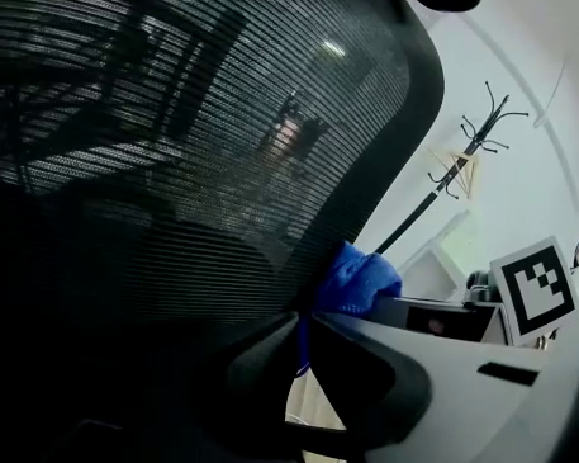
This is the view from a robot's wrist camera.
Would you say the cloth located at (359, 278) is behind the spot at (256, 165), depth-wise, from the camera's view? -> yes
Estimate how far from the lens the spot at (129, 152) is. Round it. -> 10 centimetres
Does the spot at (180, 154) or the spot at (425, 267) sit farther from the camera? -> the spot at (425, 267)
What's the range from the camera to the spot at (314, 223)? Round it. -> 20 centimetres
